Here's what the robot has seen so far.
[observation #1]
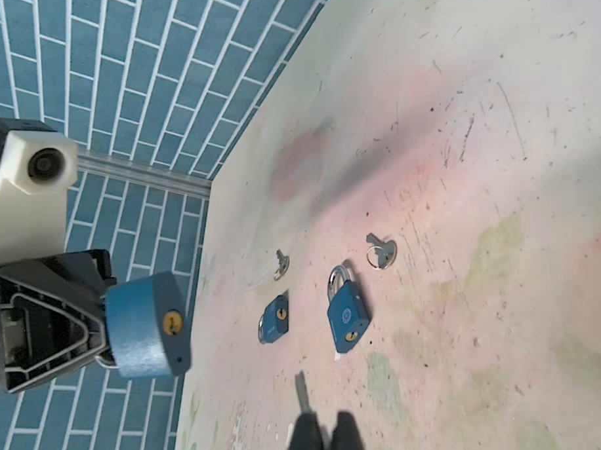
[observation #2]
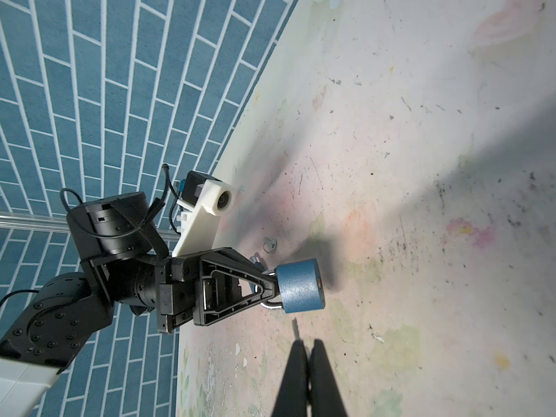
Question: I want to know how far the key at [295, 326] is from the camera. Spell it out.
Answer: Twenty-eight centimetres.

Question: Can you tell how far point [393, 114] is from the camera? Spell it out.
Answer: Twenty centimetres.

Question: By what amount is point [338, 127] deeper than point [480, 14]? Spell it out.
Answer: Eleven centimetres.

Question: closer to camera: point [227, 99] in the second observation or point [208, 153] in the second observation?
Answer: Point [227, 99] in the second observation.

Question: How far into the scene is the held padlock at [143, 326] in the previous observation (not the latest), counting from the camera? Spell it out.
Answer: Twenty centimetres.

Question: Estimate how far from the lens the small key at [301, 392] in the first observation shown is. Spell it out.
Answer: Forty-one centimetres.

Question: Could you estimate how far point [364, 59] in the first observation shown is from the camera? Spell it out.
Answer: Forty-two centimetres.

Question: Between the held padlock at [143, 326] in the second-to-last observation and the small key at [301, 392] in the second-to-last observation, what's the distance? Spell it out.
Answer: Twenty-four centimetres.

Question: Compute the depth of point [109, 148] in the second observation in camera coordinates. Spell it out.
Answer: Sixty-four centimetres.

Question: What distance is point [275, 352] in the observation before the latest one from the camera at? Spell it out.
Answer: Forty-eight centimetres.

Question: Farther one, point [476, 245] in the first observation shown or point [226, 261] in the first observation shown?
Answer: Point [226, 261] in the first observation shown.

